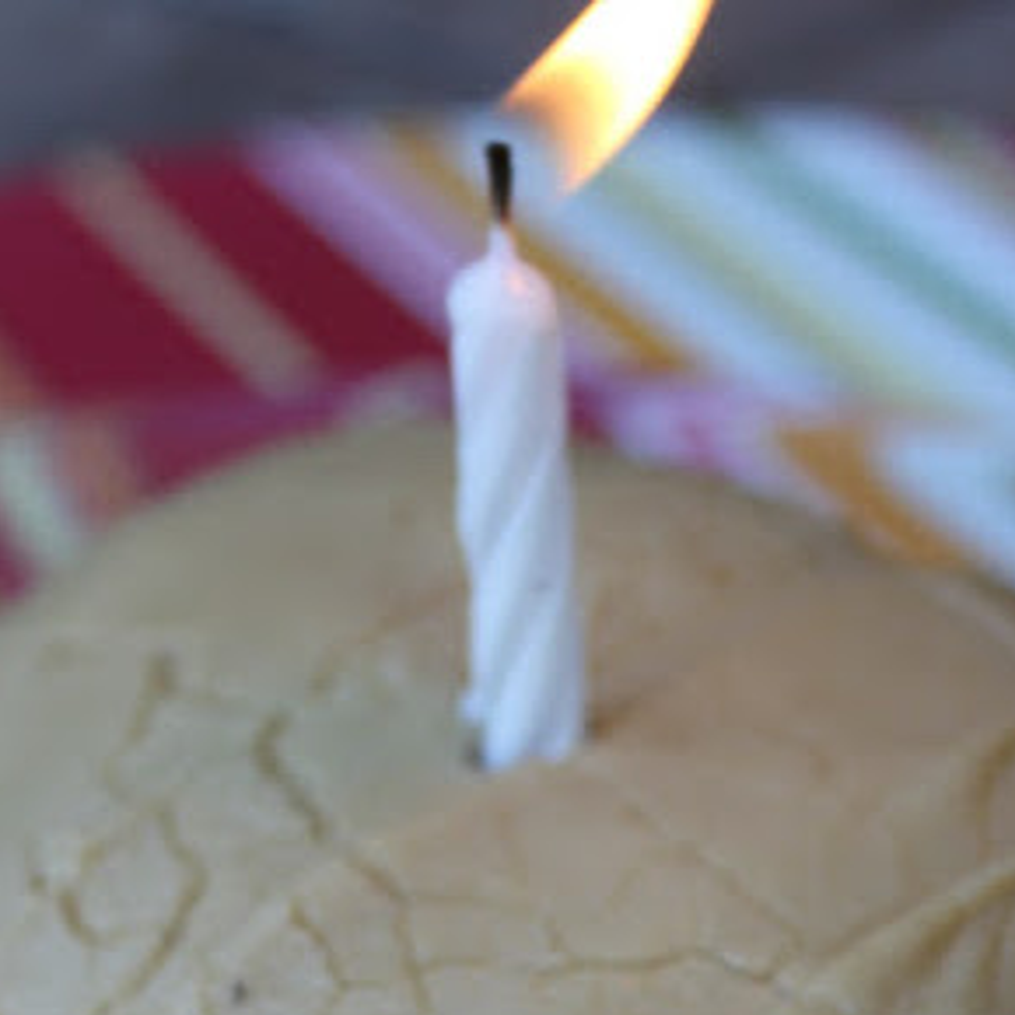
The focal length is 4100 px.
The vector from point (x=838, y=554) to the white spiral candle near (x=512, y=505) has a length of 1 inch.
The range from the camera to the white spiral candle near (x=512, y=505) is 10 inches.
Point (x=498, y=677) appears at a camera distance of 10 inches.
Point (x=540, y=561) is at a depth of 10 inches.
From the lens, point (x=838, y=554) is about 10 inches away.
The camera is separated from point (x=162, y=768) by 10 inches.
